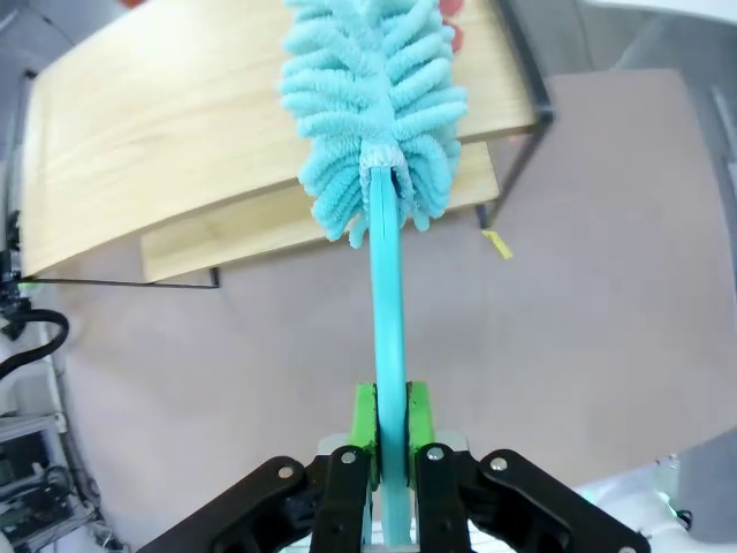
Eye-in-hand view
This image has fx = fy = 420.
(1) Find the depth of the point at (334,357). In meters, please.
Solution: 0.580 m
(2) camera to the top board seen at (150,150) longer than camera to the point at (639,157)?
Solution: no
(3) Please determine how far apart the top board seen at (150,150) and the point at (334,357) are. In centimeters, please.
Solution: 38.6 cm
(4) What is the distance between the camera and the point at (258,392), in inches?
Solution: 24.1 in
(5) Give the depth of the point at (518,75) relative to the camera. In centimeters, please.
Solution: 20.7 cm
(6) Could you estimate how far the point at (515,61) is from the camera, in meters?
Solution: 0.207 m
